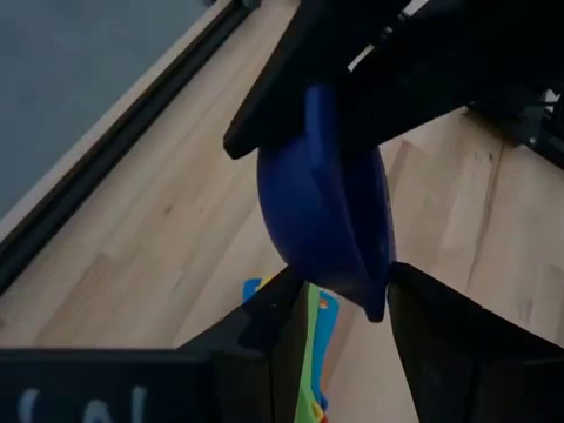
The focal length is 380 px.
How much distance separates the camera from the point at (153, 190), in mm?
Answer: 380 mm
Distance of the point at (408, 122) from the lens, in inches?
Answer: 2.9 in
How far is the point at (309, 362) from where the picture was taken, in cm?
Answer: 27.9 cm
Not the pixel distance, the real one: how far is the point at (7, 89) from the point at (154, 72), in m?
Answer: 1.157 m
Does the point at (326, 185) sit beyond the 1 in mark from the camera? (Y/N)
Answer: Y
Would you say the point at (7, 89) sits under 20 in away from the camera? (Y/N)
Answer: N
